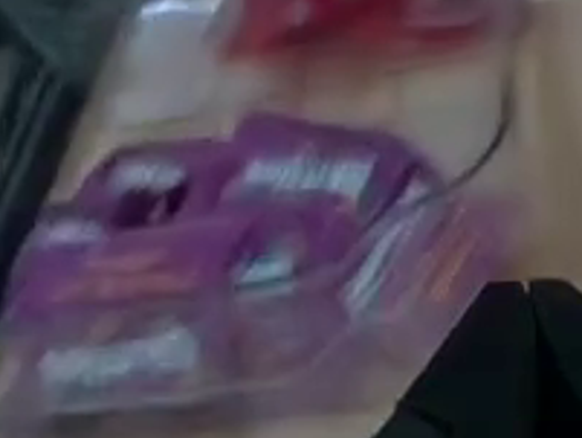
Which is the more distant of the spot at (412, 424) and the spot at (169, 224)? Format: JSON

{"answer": "spot at (169, 224)"}

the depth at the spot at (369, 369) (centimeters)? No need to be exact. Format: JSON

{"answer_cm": 34}

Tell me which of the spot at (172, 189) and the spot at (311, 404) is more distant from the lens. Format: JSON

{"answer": "spot at (172, 189)"}

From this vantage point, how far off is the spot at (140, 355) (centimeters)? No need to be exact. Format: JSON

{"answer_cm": 35}

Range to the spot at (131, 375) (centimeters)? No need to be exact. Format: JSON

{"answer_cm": 35}

